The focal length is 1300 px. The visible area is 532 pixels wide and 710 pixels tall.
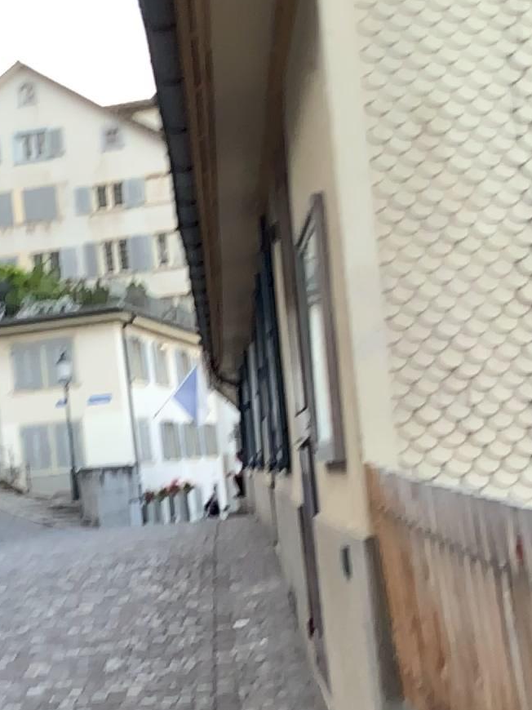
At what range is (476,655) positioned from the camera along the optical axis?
6.45ft

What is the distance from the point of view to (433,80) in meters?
3.13

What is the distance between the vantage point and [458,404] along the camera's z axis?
3.07 m

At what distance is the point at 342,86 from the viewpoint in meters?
3.12

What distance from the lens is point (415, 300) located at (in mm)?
3090

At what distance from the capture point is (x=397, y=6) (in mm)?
3139
